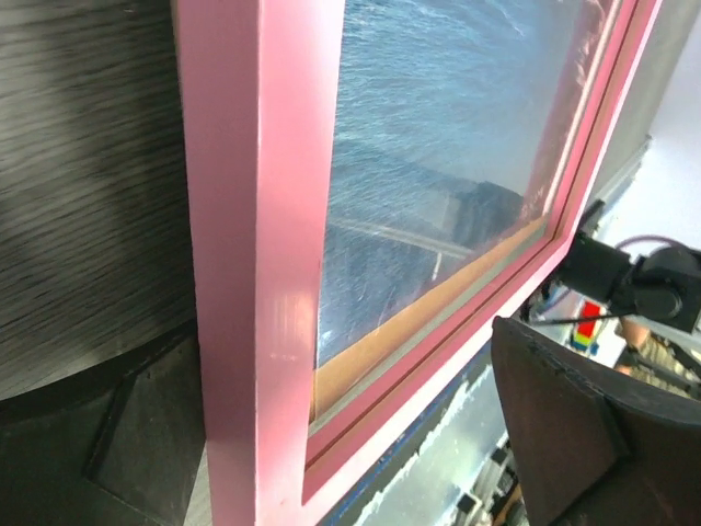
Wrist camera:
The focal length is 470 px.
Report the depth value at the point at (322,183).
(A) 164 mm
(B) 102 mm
B

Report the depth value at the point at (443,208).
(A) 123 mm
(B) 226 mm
B

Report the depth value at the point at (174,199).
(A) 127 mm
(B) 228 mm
A

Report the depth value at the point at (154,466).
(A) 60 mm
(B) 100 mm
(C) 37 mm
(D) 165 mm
B

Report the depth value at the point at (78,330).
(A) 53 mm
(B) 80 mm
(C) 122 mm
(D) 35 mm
C

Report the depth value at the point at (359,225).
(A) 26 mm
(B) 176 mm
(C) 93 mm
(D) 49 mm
B

